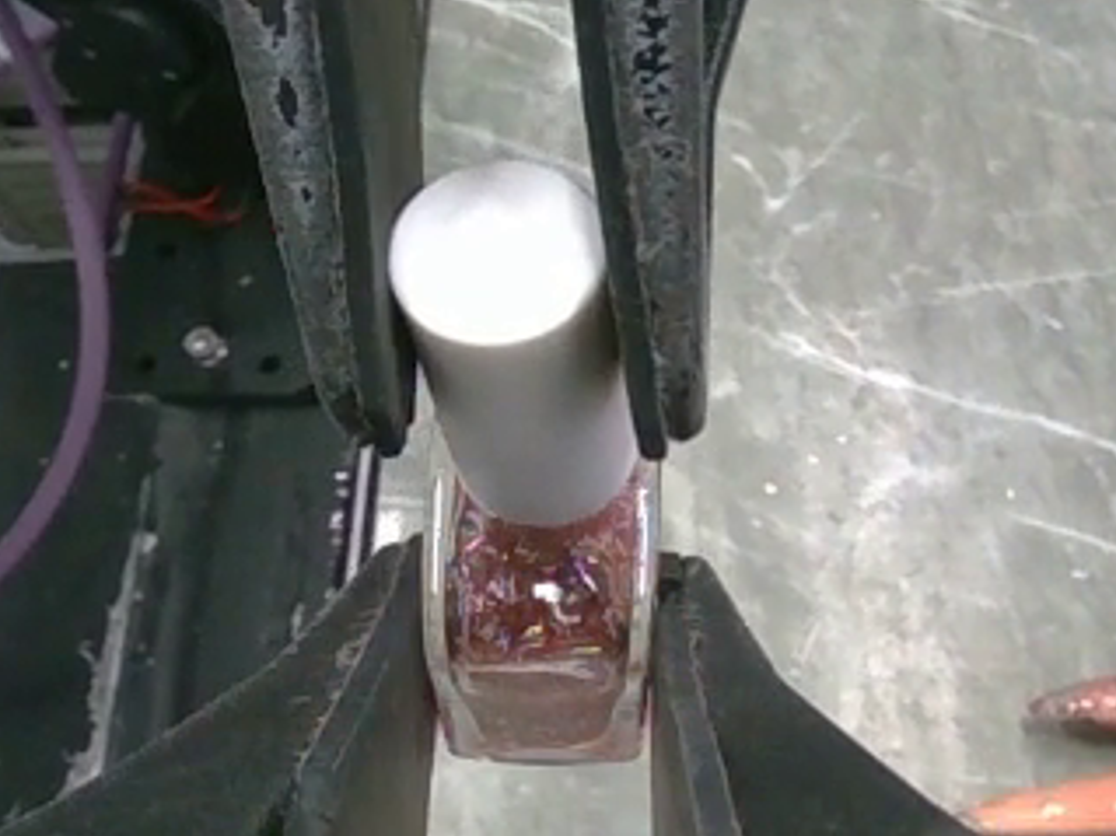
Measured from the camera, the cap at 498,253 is 10.6 cm away.
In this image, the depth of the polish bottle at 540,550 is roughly 12.9 cm.
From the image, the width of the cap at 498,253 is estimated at 1.4 cm.
